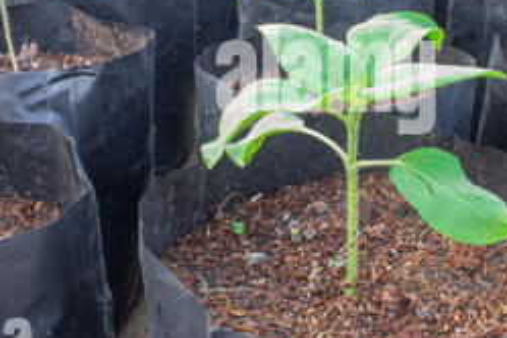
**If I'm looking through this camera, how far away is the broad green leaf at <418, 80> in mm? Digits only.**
412

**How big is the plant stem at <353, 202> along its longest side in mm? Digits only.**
88

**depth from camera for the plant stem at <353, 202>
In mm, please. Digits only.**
501

